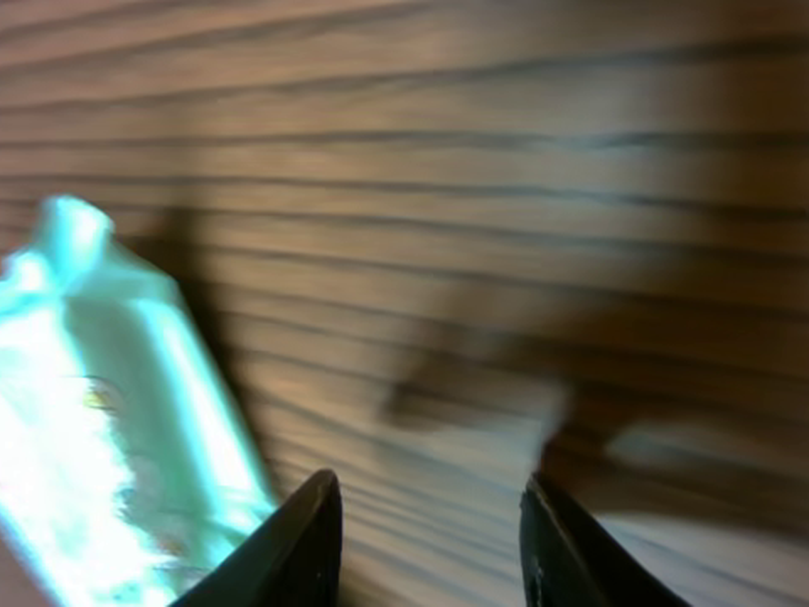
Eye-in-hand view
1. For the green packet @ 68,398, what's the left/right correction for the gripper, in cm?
left: 7.1 cm
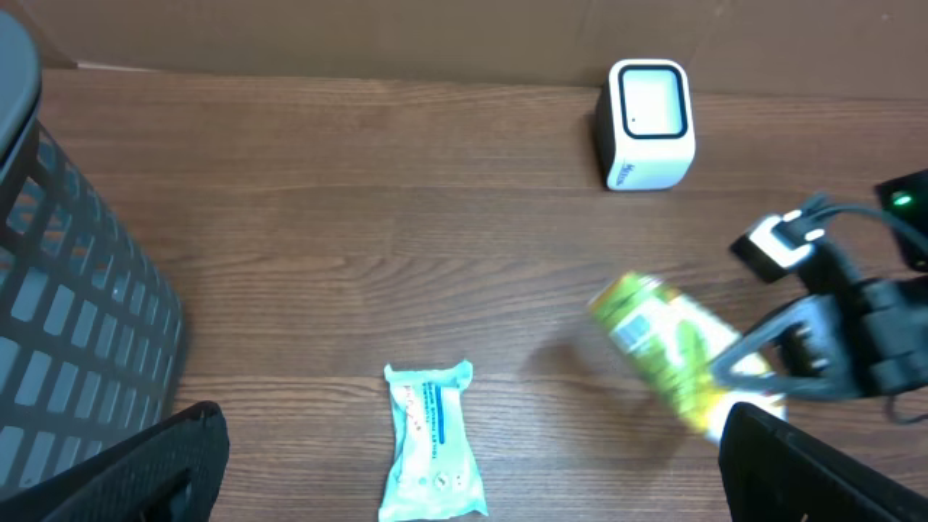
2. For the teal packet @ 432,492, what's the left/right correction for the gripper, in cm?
left: 2.6 cm
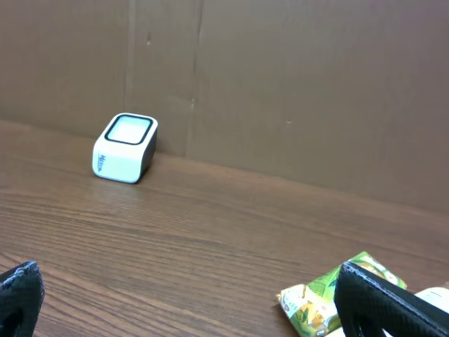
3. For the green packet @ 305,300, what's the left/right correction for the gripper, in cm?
right: 11.0 cm
